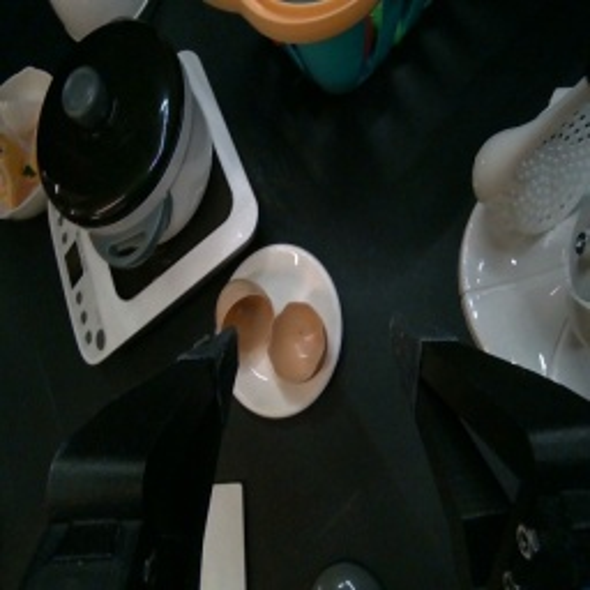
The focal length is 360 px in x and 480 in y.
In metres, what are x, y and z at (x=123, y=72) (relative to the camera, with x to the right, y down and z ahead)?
(-0.122, -0.122, 0.254)

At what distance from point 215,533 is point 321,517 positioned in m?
0.081

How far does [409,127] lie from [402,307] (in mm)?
109

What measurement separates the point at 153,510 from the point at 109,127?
231 millimetres

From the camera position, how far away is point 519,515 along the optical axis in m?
0.076

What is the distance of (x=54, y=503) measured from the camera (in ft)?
0.230

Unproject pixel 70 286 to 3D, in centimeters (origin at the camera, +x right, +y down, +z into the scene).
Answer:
(-20.2, -1.1, 32.2)

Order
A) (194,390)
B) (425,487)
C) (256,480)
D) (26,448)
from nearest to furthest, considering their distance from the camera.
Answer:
1. (194,390)
2. (425,487)
3. (256,480)
4. (26,448)

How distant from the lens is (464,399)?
94mm

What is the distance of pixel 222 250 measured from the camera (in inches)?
10.85

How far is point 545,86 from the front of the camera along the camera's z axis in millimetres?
262

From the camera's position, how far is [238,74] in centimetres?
33.7

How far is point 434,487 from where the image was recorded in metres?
0.241

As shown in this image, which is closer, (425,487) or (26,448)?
(425,487)

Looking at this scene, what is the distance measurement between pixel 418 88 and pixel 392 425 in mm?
198

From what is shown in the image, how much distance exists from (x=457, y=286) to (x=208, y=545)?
23.2cm

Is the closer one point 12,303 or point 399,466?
point 399,466

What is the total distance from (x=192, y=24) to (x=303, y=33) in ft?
0.759

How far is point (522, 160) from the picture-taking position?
179mm

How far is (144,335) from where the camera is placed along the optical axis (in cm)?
31.9

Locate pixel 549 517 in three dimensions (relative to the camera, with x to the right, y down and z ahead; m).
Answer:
(0.048, 0.031, 0.069)

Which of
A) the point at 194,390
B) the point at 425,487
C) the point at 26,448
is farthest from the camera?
the point at 26,448

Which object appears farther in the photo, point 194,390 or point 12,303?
point 12,303
